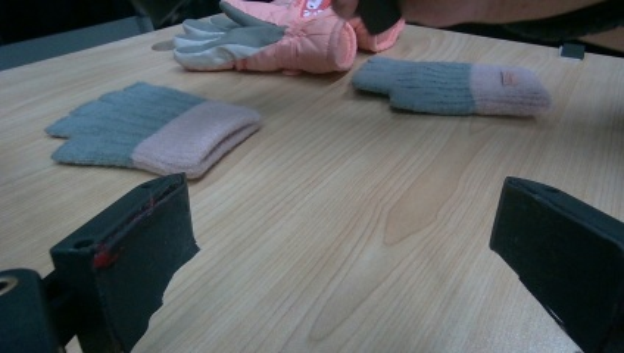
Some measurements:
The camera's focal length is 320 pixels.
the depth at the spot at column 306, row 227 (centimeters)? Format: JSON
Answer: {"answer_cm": 17.0}
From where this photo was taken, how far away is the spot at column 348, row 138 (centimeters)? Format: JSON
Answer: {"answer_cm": 23.4}
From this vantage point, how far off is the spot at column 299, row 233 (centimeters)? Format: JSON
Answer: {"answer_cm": 16.6}
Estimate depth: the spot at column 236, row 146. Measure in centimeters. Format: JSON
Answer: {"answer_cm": 23.2}
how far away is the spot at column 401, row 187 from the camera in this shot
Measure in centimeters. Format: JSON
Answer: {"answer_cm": 19.2}
